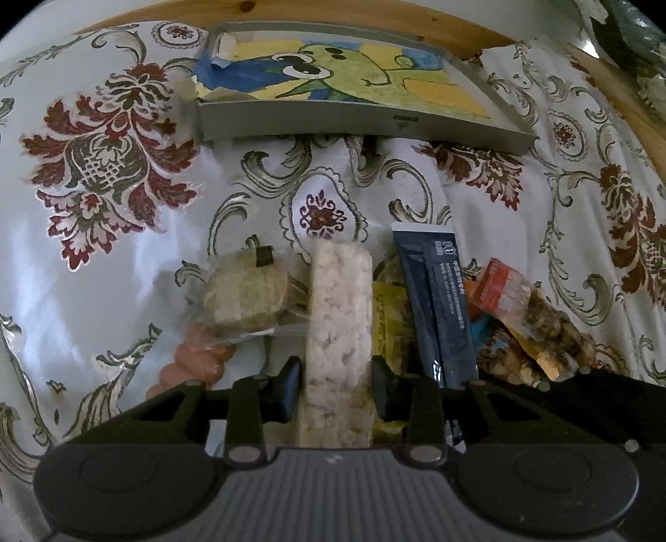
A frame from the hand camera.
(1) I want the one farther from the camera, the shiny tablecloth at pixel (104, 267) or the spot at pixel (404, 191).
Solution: The spot at pixel (404, 191).
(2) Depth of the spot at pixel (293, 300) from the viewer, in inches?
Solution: 6.4 in.
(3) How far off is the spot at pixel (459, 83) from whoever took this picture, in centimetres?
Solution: 35.8 cm.
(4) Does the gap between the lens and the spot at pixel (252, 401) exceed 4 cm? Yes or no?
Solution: Yes.
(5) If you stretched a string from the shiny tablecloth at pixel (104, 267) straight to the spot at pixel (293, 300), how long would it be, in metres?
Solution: 0.125 m.
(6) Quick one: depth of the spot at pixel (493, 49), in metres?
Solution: 0.326 m.
